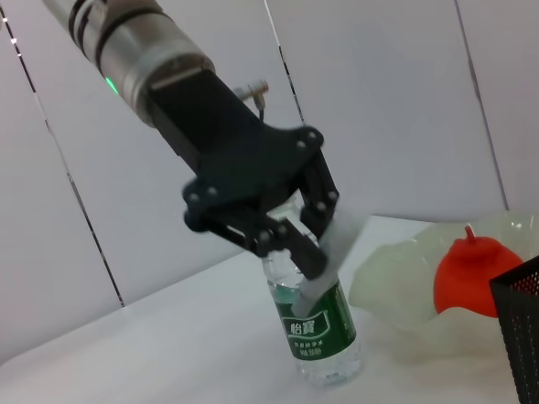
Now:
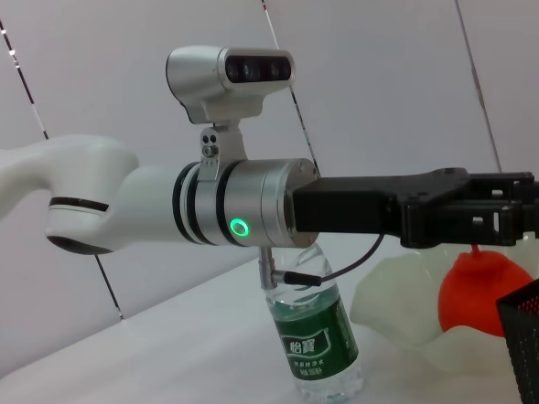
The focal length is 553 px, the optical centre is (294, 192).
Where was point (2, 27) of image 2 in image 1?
[3, 16]
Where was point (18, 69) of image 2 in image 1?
[20, 57]
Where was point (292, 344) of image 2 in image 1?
[292, 325]
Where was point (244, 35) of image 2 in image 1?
[243, 25]
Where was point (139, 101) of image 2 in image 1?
hidden
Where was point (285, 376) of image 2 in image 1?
[284, 357]
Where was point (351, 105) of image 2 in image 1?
[349, 96]
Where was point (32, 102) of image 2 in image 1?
[34, 91]
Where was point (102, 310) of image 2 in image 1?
[101, 296]
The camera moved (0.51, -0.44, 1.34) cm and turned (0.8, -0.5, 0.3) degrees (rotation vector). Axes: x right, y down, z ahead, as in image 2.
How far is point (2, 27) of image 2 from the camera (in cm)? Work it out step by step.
In image 1: (3, 16)
Lens distortion: small
Corrected for the turn = (3, 16) rotated by (-0.8, 0.5, -0.3) degrees = (9, 27)
Disparity in x = 9 − 2 = 7 px, too small to triangulate
Estimated depth ≈ 78.9 cm
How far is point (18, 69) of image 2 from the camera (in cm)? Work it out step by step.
In image 1: (20, 57)
Lens distortion: small
Corrected for the turn = (20, 57) rotated by (-0.8, 0.5, -0.3) degrees = (26, 67)
Disparity in x = 26 − 18 = 8 px, too small to triangulate
Estimated depth ≈ 80.0 cm
